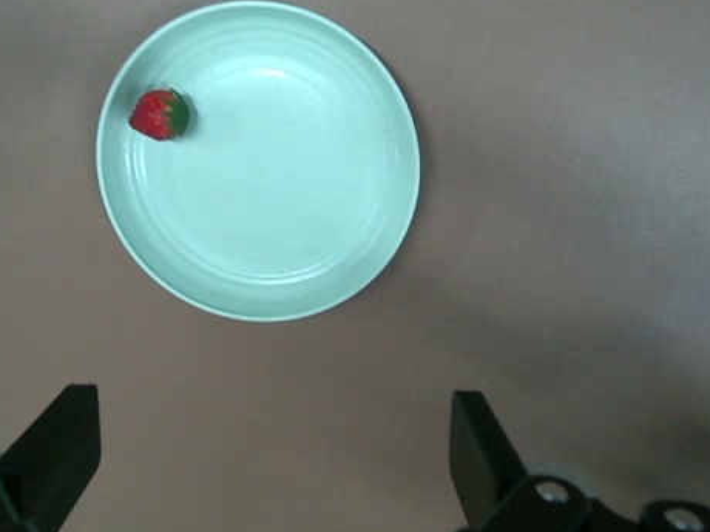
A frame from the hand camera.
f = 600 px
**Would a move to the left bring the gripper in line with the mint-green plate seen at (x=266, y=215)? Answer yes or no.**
yes

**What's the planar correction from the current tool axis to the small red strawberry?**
Roughly 79 mm to the left and 94 mm up.

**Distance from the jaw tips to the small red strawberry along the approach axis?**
199 mm.

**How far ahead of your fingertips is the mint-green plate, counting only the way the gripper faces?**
It's 231 mm.

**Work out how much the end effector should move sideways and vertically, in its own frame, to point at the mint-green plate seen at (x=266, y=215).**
The sideways and vertical offset from the gripper's axis to the mint-green plate seen at (x=266, y=215) is 21 mm to the left and 31 mm up.

